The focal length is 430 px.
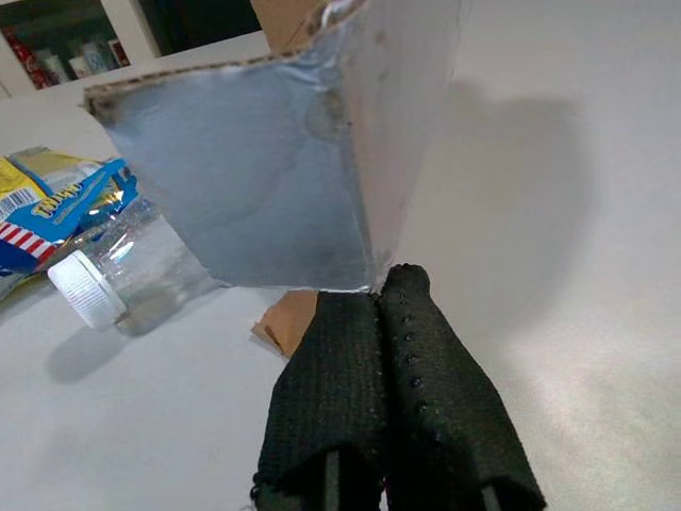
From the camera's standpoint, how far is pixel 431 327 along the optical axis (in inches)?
2.83

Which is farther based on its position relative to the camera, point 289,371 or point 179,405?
point 179,405

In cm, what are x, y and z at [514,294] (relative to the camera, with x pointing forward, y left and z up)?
(15.5, -6.3, -1.6)

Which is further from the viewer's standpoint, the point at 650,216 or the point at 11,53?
the point at 11,53

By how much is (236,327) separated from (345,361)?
0.368 ft

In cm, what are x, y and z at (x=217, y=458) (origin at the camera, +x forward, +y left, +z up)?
(12.8, 3.7, -6.2)

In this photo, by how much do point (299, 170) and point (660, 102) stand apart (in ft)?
0.866

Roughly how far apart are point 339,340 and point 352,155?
0.097ft

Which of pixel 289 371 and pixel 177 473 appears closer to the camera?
pixel 289 371

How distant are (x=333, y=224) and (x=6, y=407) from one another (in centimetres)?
16.7

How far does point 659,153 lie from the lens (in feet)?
0.668

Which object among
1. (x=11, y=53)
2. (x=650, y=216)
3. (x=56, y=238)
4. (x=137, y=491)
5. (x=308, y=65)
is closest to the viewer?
(x=308, y=65)

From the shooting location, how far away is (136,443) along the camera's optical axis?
13.8 centimetres

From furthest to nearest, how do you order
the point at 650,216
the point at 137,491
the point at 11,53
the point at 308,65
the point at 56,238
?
the point at 11,53 > the point at 56,238 > the point at 650,216 > the point at 137,491 > the point at 308,65

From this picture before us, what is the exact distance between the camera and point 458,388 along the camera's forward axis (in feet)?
0.198

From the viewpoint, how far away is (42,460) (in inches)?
5.53

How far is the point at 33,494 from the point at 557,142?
26.5cm

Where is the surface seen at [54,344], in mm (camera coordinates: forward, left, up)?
(182, 122, -40)

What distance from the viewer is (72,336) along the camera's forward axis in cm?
18.4

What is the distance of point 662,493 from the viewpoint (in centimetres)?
10.2

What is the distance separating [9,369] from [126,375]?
57mm

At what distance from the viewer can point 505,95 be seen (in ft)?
0.919

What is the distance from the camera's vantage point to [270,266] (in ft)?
0.251
